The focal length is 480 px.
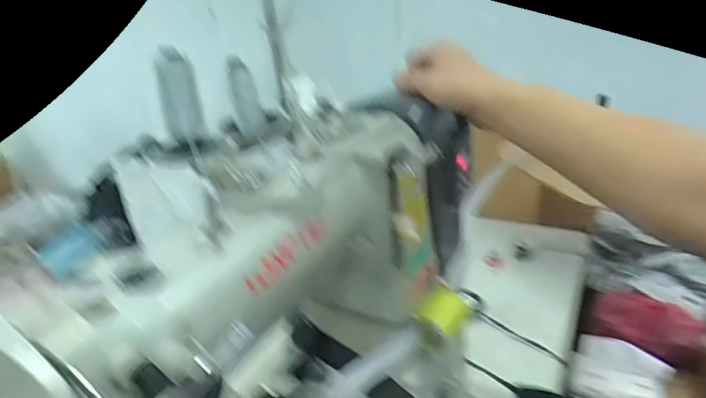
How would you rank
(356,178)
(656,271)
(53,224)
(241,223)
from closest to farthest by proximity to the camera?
(241,223), (356,178), (656,271), (53,224)

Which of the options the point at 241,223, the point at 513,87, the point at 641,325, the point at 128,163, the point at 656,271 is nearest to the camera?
the point at 241,223

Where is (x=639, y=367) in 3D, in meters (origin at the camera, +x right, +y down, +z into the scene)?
(0.524, 0.308, 0.879)

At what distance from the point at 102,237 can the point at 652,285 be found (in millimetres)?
1644

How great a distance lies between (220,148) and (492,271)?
1.799ft

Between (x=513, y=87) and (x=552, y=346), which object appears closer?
(x=513, y=87)

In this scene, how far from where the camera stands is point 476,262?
91.0 cm

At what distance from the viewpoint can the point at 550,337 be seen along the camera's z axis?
948mm

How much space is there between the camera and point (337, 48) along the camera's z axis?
1.328 m

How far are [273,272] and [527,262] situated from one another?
759mm

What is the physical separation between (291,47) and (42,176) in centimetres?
177.0

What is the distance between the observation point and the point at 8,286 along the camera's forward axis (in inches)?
44.78

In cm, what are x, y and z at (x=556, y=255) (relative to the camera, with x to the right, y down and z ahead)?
(41.1, 11.4, 96.7)

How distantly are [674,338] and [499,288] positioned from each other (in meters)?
0.381

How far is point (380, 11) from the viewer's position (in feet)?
3.752

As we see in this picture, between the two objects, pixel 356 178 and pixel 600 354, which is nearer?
pixel 356 178

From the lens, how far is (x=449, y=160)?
0.496m

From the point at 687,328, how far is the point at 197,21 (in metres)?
1.428

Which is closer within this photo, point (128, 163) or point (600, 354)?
point (600, 354)

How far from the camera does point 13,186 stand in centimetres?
242.4

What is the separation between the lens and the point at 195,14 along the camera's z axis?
138.0 centimetres

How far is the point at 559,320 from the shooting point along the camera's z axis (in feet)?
3.092

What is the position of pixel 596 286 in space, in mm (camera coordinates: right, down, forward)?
(602, 216, 1184)
